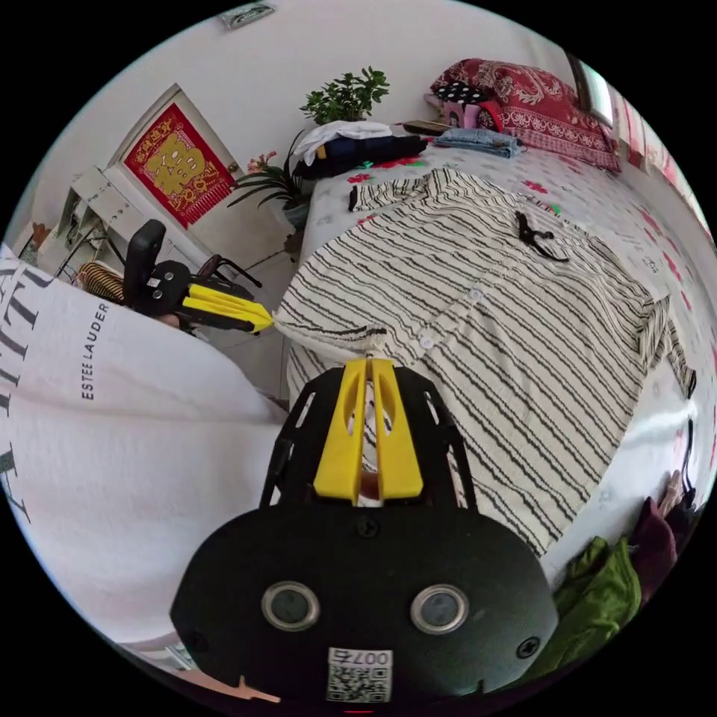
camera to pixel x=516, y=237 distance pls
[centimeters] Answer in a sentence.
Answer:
The camera is 34.9 cm from pixel x=516, y=237.
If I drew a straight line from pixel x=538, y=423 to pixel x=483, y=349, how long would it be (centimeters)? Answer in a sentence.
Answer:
It's about 14.2 cm.
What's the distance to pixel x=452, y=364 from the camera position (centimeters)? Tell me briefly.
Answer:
30.4 cm.
